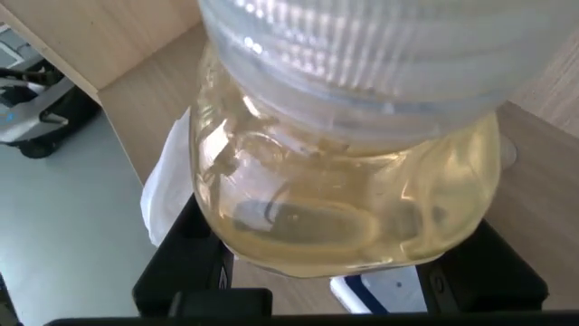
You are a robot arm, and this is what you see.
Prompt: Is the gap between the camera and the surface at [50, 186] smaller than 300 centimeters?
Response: Yes

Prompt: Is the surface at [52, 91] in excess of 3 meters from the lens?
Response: No

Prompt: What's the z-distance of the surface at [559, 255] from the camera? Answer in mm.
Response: Roughly 313 millimeters.

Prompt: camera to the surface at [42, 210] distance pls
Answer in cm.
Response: About 145.1 centimeters.

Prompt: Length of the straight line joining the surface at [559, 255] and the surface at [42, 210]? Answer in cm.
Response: Roughly 190.5 centimeters.

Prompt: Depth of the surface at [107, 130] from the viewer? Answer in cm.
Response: It's roughly 163.6 centimeters from the lens.

